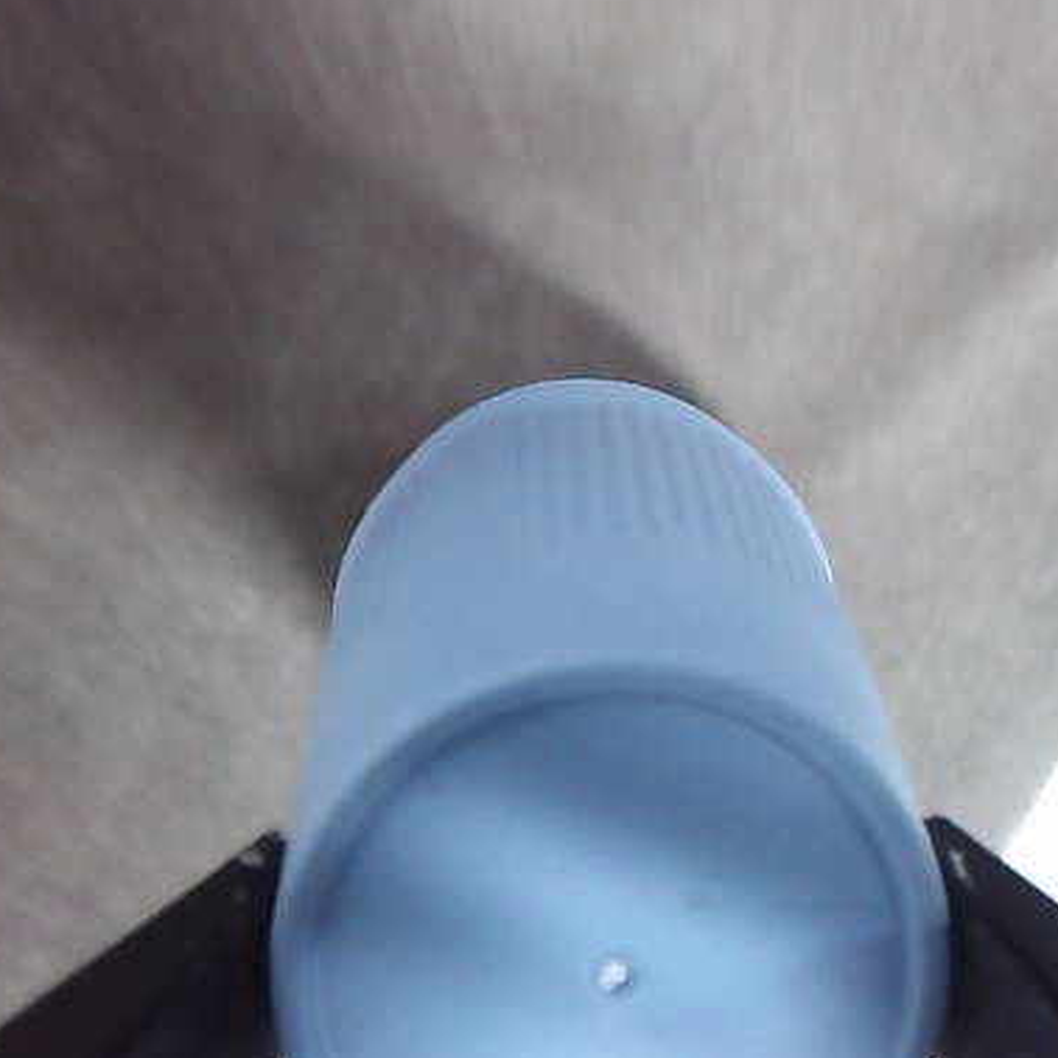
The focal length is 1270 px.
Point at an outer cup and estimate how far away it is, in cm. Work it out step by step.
Location: (608, 944)
Edge pixels: (300, 806), (913, 806)
Apparent span = 913 − 300 = 613 px
Actual span ≈ 5.0 cm
Depth = focal length × actual span ÷ apparent span = 1270 × 5.0 ÷ 613 = 10.4 cm
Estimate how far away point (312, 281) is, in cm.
23.4
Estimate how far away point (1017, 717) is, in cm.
25.7
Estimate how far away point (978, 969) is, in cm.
10.2
